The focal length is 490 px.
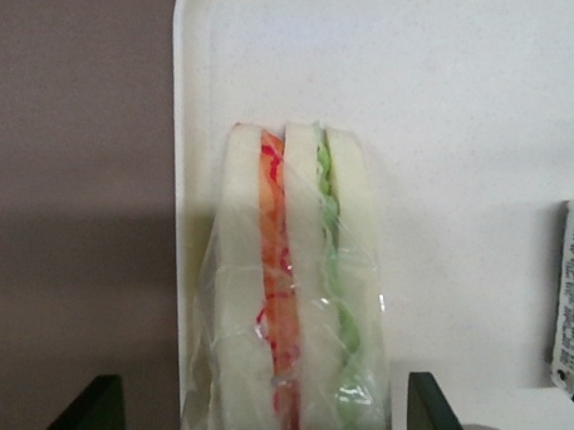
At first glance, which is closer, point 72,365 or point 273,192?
point 273,192

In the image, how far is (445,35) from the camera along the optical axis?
178mm

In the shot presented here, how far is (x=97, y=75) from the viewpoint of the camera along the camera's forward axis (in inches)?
7.58

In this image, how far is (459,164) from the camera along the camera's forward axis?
0.182 m

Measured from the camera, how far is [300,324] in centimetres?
14.0

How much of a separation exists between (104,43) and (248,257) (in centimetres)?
10.4

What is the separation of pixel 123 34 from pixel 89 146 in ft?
0.145

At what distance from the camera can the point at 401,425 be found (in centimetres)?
19.6

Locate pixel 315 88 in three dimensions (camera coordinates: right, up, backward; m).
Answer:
(0.011, 0.047, -0.184)

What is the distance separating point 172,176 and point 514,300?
0.144 meters

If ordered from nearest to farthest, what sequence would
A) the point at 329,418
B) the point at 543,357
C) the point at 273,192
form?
the point at 329,418, the point at 273,192, the point at 543,357

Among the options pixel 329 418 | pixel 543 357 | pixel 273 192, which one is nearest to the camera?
pixel 329 418

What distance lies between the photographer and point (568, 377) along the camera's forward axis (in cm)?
17.1

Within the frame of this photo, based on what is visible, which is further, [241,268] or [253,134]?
[253,134]

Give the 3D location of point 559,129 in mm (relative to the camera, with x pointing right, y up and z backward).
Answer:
(104, 33, -178)

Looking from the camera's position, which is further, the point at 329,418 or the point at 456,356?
the point at 456,356

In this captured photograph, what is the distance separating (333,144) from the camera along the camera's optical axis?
178 mm

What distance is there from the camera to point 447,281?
7.39 inches

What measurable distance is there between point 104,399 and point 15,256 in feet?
0.312

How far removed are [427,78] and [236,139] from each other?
7.5 centimetres

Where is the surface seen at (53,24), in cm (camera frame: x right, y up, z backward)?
(-8.7, 7.1, -19.2)

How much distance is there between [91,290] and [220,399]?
0.301 feet

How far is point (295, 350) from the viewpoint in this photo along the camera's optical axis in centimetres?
13.8
